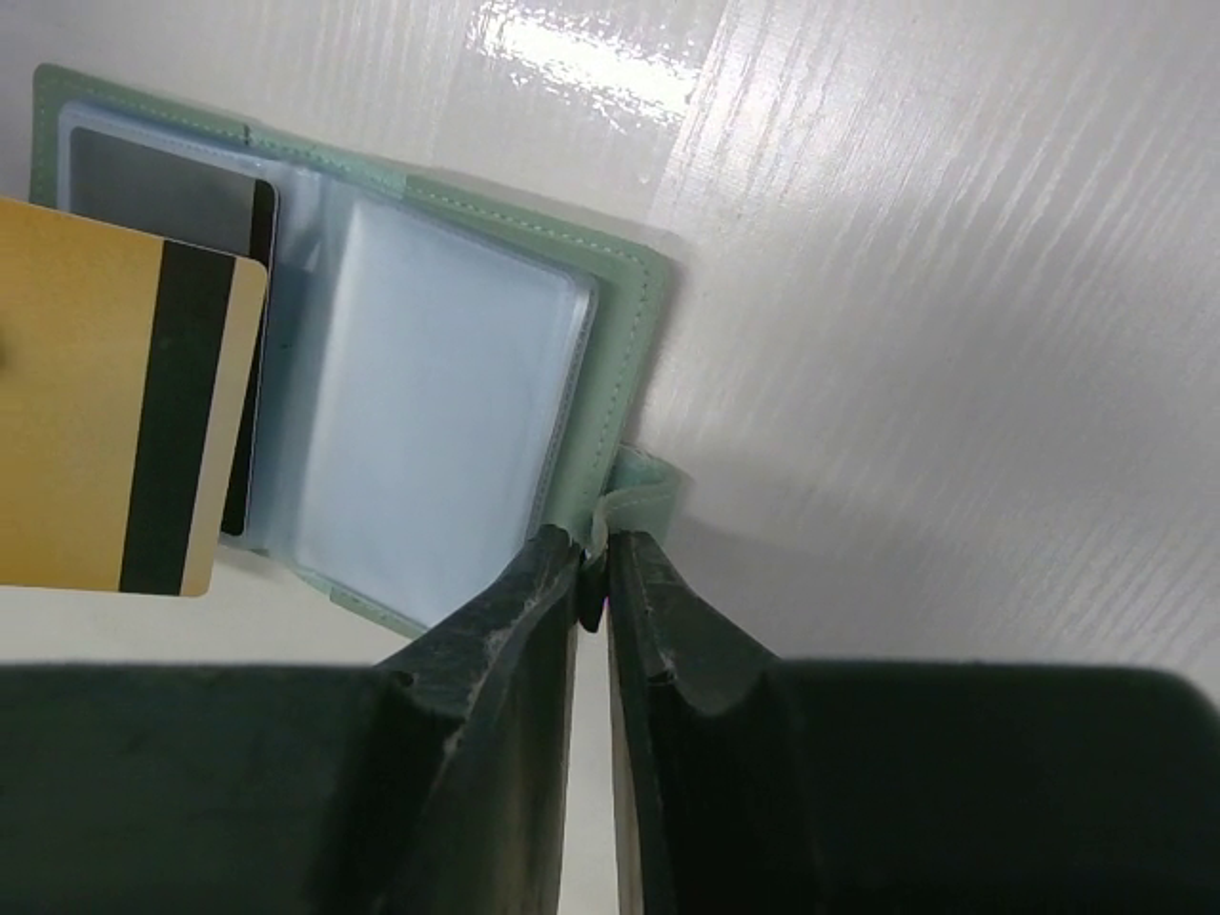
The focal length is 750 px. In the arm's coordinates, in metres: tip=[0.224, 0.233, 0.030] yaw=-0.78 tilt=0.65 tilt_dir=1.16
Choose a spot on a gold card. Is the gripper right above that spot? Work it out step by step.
Gold card: at (128, 328)
Where the gripper would land: (607, 526)
Error right in the picture ≈ -0.087 m
Error up in the picture ≈ 0.041 m
Picture right, in the arm's axes = (cos(yaw), sin(yaw)) = (cos(-0.78), sin(-0.78)) = (0.711, -0.703)
Picture up, in the arm's axes = (-sin(yaw), cos(yaw)) = (0.703, 0.711)
Move = error right × picture right + error up × picture up = -0.087 × (0.711, -0.703) + 0.041 × (0.703, 0.711) = (-0.033, 0.090) m
New position = tip + move = (0.224, 0.233) + (-0.033, 0.090) = (0.191, 0.323) m
Length of the move = √((-0.033)² + 0.090²) = 0.096 m
Lined up (within 0.02 m)? 0.096 ≥ 0.02, so no
